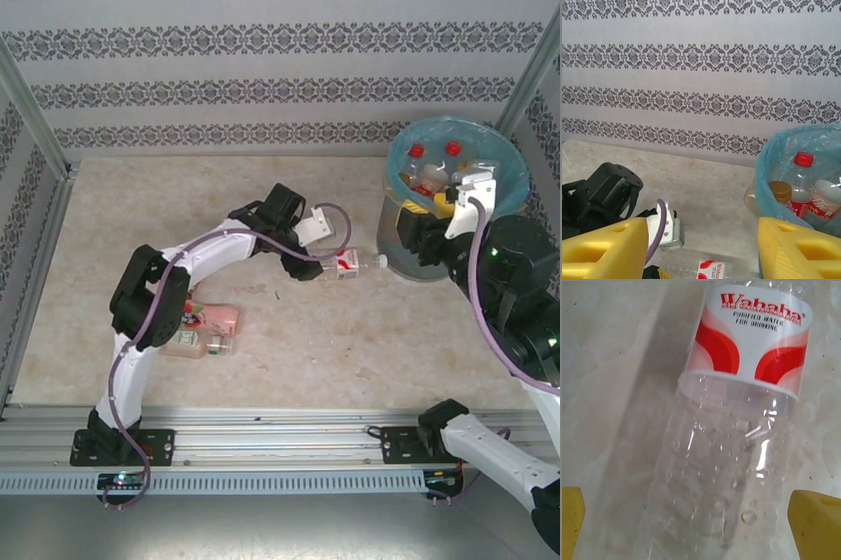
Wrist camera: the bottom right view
- how much to move the arm left or right and up or down so it lines up with the red-and-white label at <755, 340>
A rough figure will do.
- right 3 cm, up 5 cm
- 1.9 cm forward along the gripper axis — would that still leave it short of the red-and-white label at <755, 340>? Yes or no?
- yes
